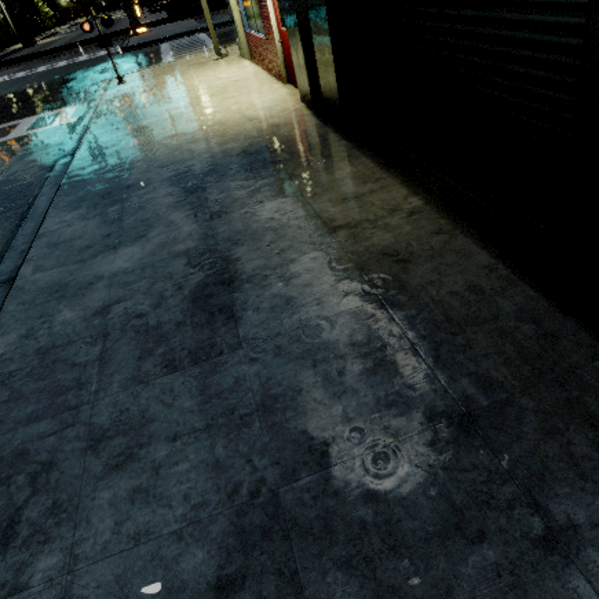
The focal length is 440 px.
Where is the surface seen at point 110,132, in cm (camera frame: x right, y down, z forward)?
(-452, -404, 1014)

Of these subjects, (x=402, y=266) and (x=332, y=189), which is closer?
(x=402, y=266)

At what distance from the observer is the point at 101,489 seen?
3034 mm

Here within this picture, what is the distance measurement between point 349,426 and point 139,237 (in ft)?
12.9

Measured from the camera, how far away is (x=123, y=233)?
5.85 meters

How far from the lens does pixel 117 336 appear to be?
4.20 metres

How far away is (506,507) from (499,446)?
343mm

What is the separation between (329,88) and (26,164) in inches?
306

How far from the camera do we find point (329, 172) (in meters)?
6.01

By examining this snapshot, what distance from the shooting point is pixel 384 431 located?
9.60 feet

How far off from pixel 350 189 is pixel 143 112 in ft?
26.9

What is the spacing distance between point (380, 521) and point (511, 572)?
2.10 feet

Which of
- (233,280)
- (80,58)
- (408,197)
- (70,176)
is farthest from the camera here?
(80,58)

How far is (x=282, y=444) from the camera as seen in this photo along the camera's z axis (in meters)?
3.01

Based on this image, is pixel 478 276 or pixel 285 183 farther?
pixel 285 183

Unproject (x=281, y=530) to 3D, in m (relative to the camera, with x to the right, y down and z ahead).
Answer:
(-0.10, 1.26, 2.61)

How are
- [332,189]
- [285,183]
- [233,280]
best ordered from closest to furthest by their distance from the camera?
[233,280] < [332,189] < [285,183]

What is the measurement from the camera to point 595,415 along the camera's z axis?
2725 millimetres

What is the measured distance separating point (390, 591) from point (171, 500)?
53.7 inches

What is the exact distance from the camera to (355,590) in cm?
234

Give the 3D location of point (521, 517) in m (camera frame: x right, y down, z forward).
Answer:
(1.14, 1.09, 2.42)

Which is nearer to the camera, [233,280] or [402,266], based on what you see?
[402,266]

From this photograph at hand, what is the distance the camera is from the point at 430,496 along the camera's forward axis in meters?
2.58
